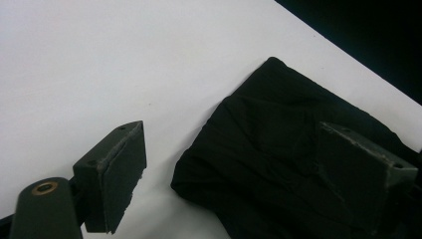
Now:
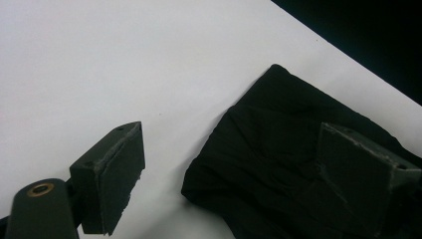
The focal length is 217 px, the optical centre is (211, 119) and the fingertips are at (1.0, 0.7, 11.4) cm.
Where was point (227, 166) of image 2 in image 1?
[221, 158]
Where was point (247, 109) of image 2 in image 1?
[243, 99]
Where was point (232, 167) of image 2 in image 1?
[226, 160]
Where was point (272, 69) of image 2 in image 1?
[269, 61]
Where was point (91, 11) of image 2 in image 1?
out of view
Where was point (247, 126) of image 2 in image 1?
[243, 118]
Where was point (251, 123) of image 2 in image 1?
[247, 115]
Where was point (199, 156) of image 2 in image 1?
[191, 148]
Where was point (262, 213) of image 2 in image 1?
[258, 209]
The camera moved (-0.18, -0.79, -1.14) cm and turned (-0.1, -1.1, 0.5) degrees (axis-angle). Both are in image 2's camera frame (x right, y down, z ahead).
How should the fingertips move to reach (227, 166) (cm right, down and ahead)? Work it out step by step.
Same point in image 1: (221, 158)
Lens distortion: small
With the camera's turn undone = (221, 158) rotated by (0.1, 1.1, -0.5) degrees = (226, 158)
Parallax in y = 158 − 166 = -8 px, too small to triangulate
Estimated depth ≈ 15.9 cm
Right of the camera = (x − centre x) × depth ÷ focal length = (227 − 211) × 15.9 ÷ 217 = 1.2 cm
Down from the camera = (y − centre y) × depth ÷ focal length = (166 − 119) × 15.9 ÷ 217 = 3.4 cm
Offset = (right, down, depth) − fingertips = (1.2, 3.4, 15.9) − (1.0, 0.7, 11.4) = (0.2, 2.7, 4.5) cm
Is that point where the fingertips would close? no
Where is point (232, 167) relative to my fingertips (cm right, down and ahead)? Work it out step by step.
Same point in image 1: (226, 160)
Lens distortion: small
With the camera's turn undone = (226, 160) rotated by (0.1, 1.1, -0.5) degrees = (231, 160)
Parallax in y = 160 − 167 = -7 px, too small to triangulate
Estimated depth ≈ 16.1 cm
Right of the camera = (x − centre x) × depth ÷ focal length = (232 − 211) × 16.1 ÷ 217 = 1.6 cm
Down from the camera = (y − centre y) × depth ÷ focal length = (167 − 119) × 16.1 ÷ 217 = 3.6 cm
Offset = (right, down, depth) − fingertips = (1.6, 3.6, 16.1) − (1.0, 0.7, 11.4) = (0.6, 2.9, 4.7) cm
Is that point where the fingertips would close? no
